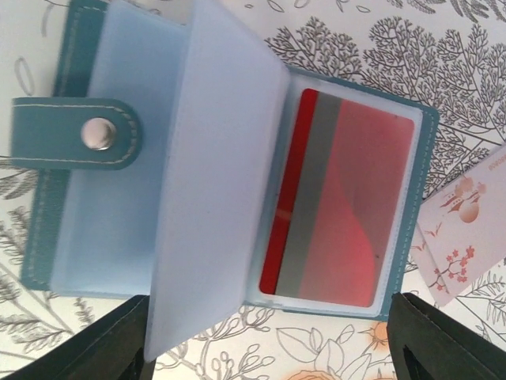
Is the pale pink card at pixel (489, 211) supposed to come closer to the camera or go farther from the camera to get to the teal card holder at pixel (164, 103)?
(a) farther
(b) closer
(b) closer
Which horizontal direction in the frame leads the pale pink card at pixel (489, 211) to the teal card holder at pixel (164, 103)?
(a) left
(b) right
(a) left
The location of the teal card holder at pixel (164, 103): how do I move the red VIP card at pixel (330, 239) there, using the camera's left/right, up/down and forward/back?
(a) 6.1 cm to the left, 5.0 cm down, 3.5 cm back
(b) 6.1 cm to the left, 5.0 cm up, 3.5 cm back
(c) 6.1 cm to the right, 5.0 cm down, 3.5 cm back
(d) 6.1 cm to the right, 5.0 cm up, 3.5 cm back
(b) 6.1 cm to the left, 5.0 cm up, 3.5 cm back
